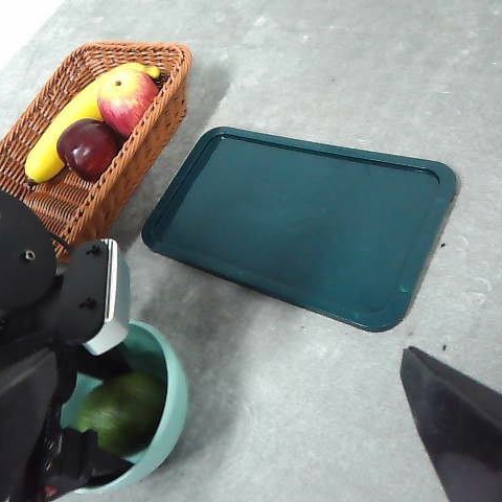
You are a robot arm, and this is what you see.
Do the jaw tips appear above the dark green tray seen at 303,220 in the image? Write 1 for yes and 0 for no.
0
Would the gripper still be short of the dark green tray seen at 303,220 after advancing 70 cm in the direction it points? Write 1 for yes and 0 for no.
0
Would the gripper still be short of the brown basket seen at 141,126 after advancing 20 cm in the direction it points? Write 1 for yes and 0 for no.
1
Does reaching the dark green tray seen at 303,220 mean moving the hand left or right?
right
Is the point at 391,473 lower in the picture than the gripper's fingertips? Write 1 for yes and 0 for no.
1
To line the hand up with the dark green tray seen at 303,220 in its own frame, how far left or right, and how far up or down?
right 6.9 cm / down 5.8 cm
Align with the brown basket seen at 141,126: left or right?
left
